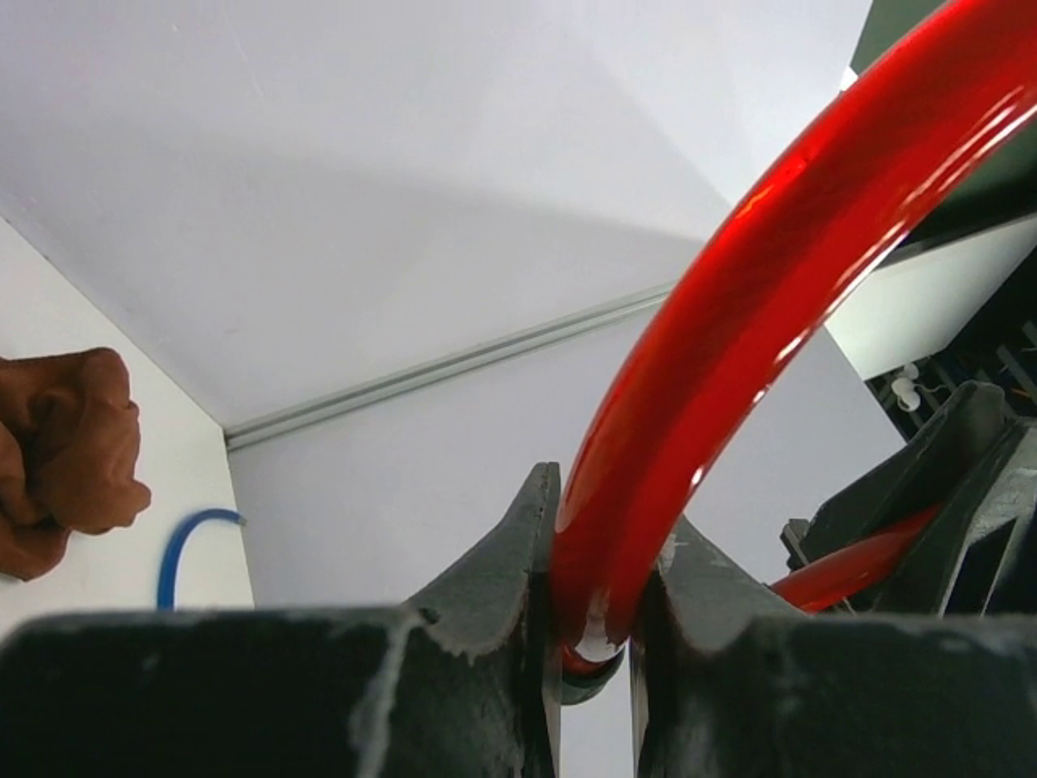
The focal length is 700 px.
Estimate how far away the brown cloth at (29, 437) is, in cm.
47.8
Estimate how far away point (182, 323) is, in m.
0.815
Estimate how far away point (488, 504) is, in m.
0.998
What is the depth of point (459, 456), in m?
1.034
